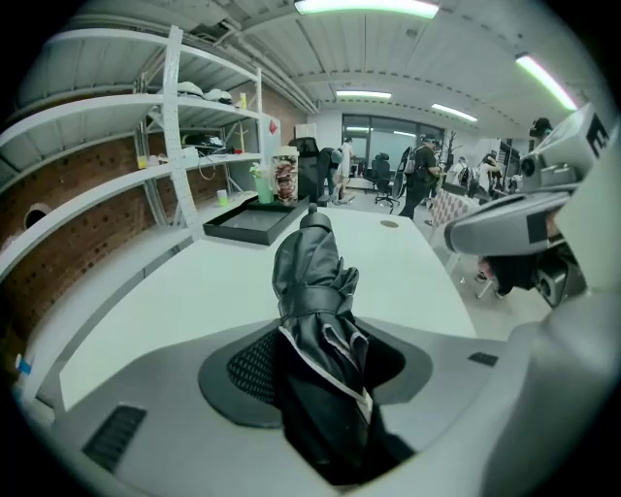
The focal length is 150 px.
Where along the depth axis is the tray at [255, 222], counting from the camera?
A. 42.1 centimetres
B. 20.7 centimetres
A
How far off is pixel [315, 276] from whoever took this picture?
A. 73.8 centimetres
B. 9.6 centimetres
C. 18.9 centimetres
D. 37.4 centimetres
B
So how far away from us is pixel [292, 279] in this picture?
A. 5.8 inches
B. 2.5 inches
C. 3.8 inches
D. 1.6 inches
C
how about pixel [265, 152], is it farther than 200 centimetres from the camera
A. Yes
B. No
B
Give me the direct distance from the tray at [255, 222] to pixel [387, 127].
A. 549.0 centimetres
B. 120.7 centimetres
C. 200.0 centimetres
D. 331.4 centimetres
A
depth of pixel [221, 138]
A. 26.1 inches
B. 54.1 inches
B
